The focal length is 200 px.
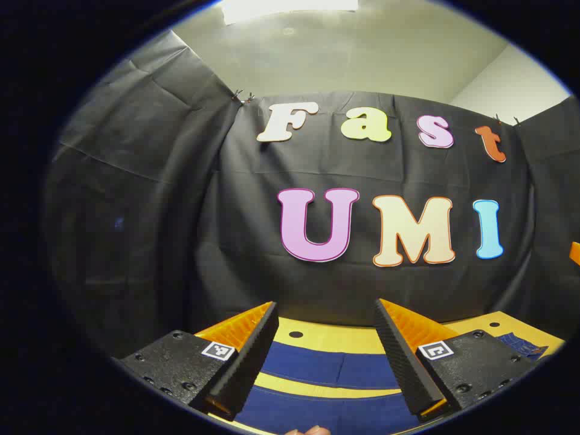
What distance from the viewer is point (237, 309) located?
747 mm

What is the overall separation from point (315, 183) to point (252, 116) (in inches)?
23.33

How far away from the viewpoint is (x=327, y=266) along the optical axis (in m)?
0.656

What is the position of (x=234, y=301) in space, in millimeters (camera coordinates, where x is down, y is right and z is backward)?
(407, -259, -754)

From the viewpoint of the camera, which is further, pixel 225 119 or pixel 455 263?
pixel 225 119

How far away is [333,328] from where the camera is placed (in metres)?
0.631

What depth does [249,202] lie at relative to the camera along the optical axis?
0.782m

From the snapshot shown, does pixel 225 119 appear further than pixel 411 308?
Yes

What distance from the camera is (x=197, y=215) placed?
0.803 metres

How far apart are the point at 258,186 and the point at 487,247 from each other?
3.302 feet

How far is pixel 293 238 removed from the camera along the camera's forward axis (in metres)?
0.699

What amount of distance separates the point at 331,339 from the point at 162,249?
72.8 centimetres

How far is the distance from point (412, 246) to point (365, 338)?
16.75 inches

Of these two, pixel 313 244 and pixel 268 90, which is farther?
pixel 268 90

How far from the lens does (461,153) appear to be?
1.912 feet

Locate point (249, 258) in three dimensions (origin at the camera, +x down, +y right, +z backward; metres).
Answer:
(0.186, -0.169, -0.756)

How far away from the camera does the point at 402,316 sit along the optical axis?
0.100 metres
